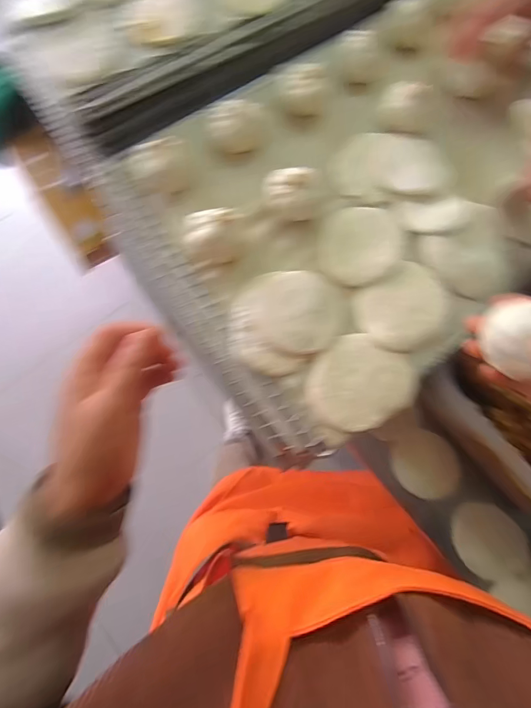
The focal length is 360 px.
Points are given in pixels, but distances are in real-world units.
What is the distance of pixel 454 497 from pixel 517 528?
8.4cm

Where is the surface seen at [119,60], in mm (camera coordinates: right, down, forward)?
(-160, -321, 361)

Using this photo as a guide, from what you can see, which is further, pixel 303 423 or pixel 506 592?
pixel 506 592

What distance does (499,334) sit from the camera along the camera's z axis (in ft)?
0.87

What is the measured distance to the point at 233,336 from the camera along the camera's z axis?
35.9 centimetres

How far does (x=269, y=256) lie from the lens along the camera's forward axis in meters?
0.39

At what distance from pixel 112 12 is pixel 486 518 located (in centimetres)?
75.6

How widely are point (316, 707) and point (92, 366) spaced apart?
21.6cm

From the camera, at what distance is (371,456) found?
51.4cm

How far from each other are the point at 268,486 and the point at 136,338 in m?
0.54

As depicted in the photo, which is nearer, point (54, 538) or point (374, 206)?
point (54, 538)

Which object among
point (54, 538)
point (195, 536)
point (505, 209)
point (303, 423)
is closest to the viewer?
point (54, 538)

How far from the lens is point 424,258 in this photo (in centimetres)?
38.8

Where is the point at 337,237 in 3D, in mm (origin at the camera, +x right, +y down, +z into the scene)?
(79, -129, 386)

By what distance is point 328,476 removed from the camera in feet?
2.42

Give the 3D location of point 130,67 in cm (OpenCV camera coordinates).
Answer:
(-15.0, -31.9, 36.7)

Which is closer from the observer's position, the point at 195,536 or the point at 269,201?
the point at 269,201

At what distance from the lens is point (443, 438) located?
1.704 ft

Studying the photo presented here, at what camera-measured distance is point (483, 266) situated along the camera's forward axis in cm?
37.7

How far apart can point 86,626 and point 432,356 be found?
14.35 inches

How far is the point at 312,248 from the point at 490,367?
20.1cm

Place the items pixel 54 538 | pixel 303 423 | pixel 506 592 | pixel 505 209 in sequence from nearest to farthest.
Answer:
1. pixel 54 538
2. pixel 303 423
3. pixel 505 209
4. pixel 506 592

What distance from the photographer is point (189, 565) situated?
1.735 ft
